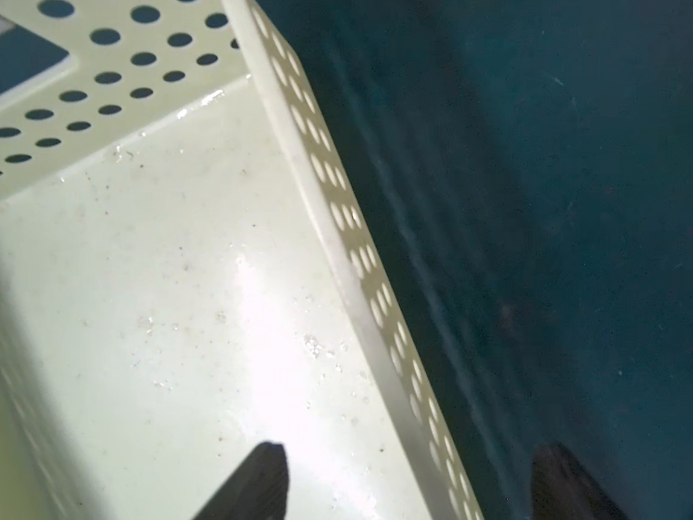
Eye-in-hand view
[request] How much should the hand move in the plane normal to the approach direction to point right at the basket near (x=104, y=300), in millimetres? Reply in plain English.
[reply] The alignment correction needed for the basket near (x=104, y=300) in the gripper's own frame is 142 mm left and 22 mm down.
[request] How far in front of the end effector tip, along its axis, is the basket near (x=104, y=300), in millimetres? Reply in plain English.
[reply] The approach-axis offset between the TCP and the basket is 95 mm.
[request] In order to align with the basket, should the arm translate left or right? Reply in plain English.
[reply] From the hand's current position, the basket is to the left.
